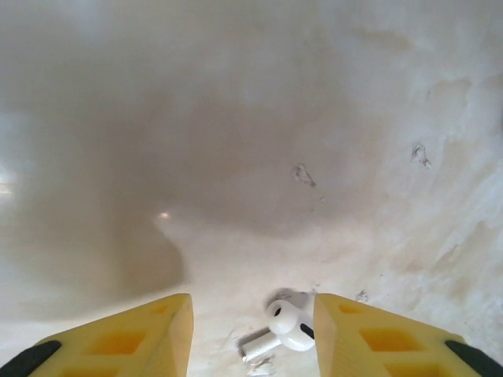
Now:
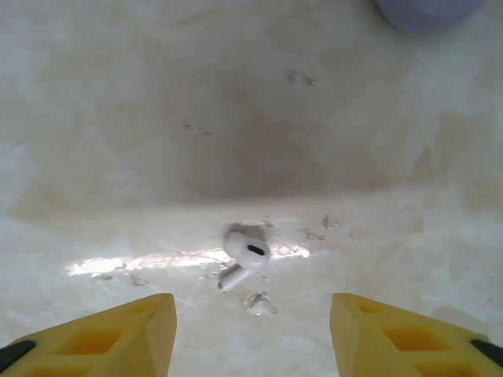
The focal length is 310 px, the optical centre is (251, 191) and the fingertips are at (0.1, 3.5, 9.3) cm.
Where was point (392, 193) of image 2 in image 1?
[415, 276]
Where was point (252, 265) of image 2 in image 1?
[286, 337]
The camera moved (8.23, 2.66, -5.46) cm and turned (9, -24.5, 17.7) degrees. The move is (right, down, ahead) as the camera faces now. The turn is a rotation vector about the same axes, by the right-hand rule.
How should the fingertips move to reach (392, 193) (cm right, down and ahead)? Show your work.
Match in image 1: (415, 276)
Lens distortion: small
Without the rotation = (415, 276) rotated by (-9, 24.5, -17.7) degrees = (717, 274)
Shift in x = 717 - 392 = 325 px
Pixels from centre = 717 - 251 = 466 px
Depth = (focal length * move right - pixels from centre * move ahead) / shift = (310 * 8.23 - 466 * (-5.46)) / 325 = (2551.3 - (-2544.36)) / 325 = 5095.66 / 325 = 15.7 cm
Right of the camera = (x - centre x) * depth / focal length = (392 - 251) * 15.7 / 310 = 7.1 cm
Down from the camera = (y - centre y) * depth / focal length = (193 - 191) * 15.7 / 310 = 0.1 cm
Offset = (right, down, depth) - fingertips = (7.1, 0.1, 15.7) - (0.1, 3.5, 9.3) = (7.0, -3.4, 6.4) cm
Would closing now pinch that exact spot? no
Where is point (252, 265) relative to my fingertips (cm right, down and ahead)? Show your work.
Match in image 1: (286, 337)
Lens distortion: small
Without the rotation = (286, 337) rotated by (-9, 24.5, -17.7) degrees = (518, 393)
Shift in x = 518 - 252 = 266 px
Pixels from centre = 518 - 251 = 267 px
Depth = (focal length * move right - pixels from centre * move ahead) / shift = (310 * 8.23 - 267 * (-5.46)) / 266 = (2551.3 - (-1457.82)) / 266 = 4009.12 / 266 = 15.1 cm
Right of the camera = (x - centre x) * depth / focal length = (252 - 251) * 15.1 / 310 = 0.0 cm
Down from the camera = (y - centre y) * depth / focal length = (265 - 191) * 15.1 / 310 = 3.6 cm
Offset = (right, down, depth) - fingertips = (0.0, 3.6, 15.1) - (0.1, 3.5, 9.3) = (-0.1, 0.1, 5.8) cm
Would closing now pinch that exact spot? no
